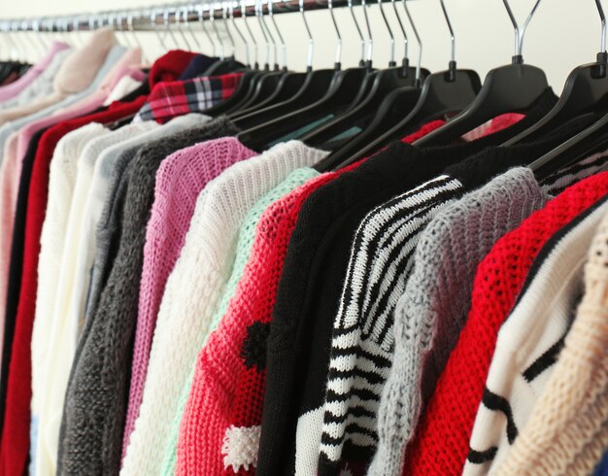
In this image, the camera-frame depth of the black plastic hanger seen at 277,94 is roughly 1.69 metres.
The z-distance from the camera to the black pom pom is 1.24 metres.
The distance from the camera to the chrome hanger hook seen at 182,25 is 2.56 metres.
